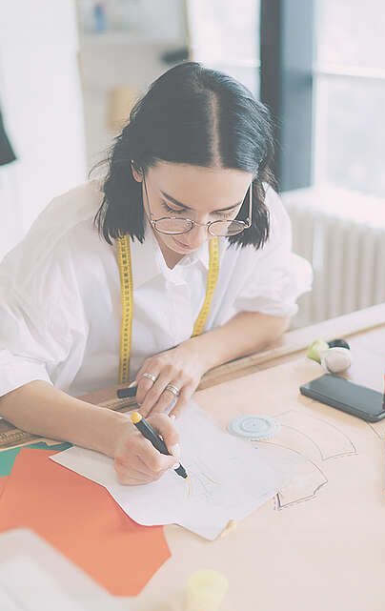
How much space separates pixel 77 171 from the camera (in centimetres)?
297

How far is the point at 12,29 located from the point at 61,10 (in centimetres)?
21

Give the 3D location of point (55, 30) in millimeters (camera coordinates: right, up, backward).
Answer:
(-526, 1060, -2728)

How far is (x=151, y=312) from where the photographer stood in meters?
1.44

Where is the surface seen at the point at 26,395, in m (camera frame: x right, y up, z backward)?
(-0.28, -0.15, -1.22)

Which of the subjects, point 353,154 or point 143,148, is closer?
point 143,148

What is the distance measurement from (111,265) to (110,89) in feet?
8.93

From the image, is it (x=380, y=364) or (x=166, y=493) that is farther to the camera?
(x=380, y=364)

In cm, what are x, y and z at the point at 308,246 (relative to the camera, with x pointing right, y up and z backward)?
(51, 26, -315)

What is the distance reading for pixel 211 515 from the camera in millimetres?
988

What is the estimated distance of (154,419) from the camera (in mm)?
1115

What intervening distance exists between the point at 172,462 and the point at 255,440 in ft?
0.56

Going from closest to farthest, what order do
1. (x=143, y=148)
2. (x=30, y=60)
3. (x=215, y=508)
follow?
1. (x=215, y=508)
2. (x=143, y=148)
3. (x=30, y=60)

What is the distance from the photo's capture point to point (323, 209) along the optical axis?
3.08 meters

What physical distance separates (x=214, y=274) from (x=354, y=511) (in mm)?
650

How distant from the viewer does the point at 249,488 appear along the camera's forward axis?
1.05 m

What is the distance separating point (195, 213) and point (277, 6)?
2272 mm

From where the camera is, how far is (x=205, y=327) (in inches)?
63.8

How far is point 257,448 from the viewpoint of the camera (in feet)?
3.76

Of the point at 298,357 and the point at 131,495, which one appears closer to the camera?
the point at 131,495

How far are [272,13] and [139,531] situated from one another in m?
2.74

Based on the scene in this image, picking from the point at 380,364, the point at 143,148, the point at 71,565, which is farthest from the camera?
the point at 380,364

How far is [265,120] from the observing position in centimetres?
127
